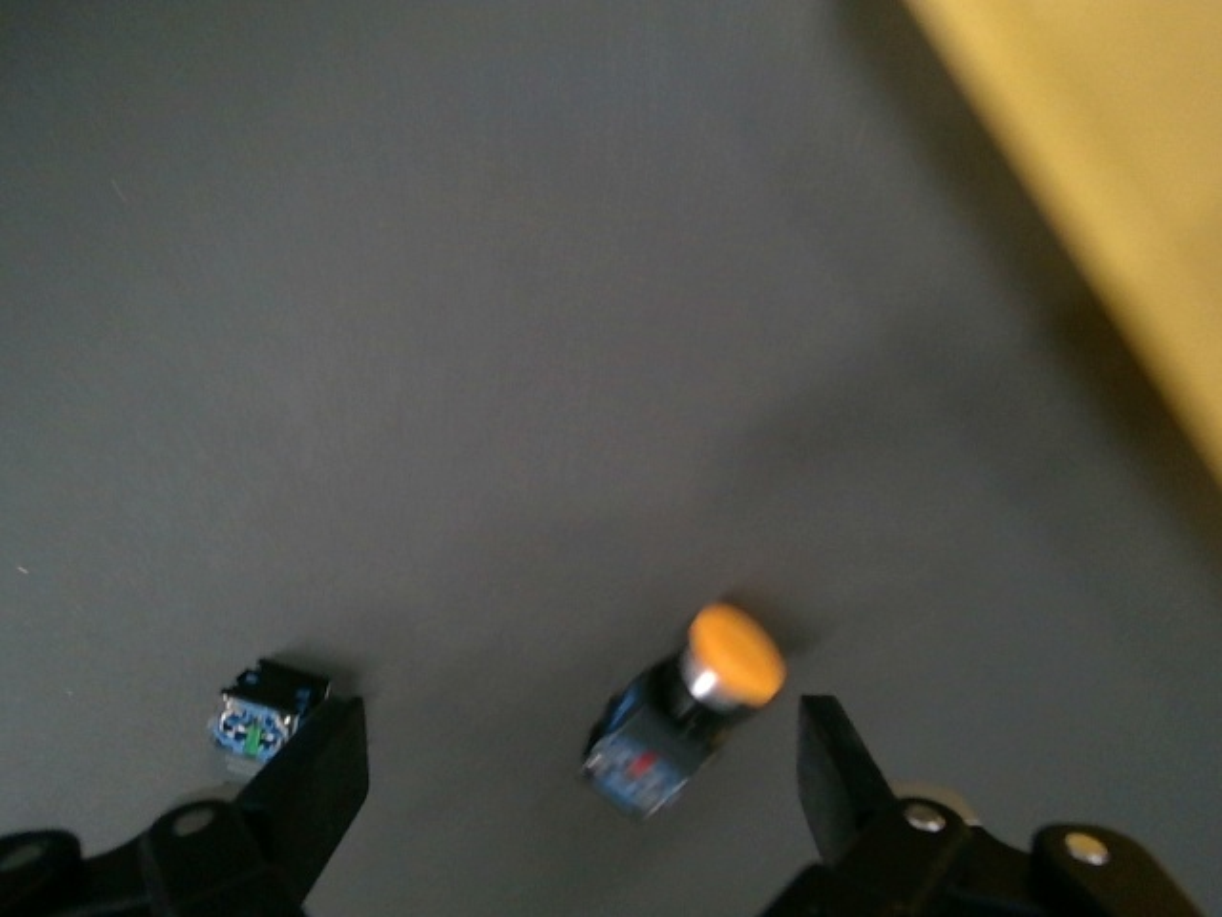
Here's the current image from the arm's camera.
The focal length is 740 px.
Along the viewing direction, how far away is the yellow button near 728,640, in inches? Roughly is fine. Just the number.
10

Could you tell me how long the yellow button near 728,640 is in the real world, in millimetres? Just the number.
39

